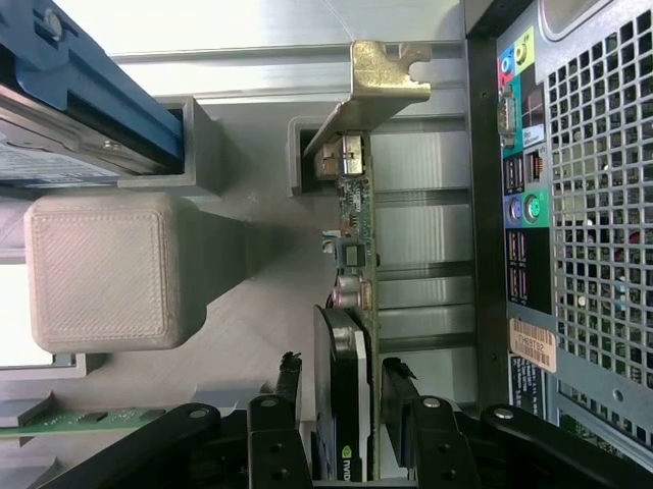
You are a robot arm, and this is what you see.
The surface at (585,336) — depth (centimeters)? About 15 cm.
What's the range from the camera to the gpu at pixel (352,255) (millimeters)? About 141 mm.
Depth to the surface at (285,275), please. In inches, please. About 8 in.
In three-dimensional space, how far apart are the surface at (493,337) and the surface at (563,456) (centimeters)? About 13 cm.
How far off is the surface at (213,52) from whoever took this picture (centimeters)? About 21 cm.
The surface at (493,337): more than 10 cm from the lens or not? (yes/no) Yes.
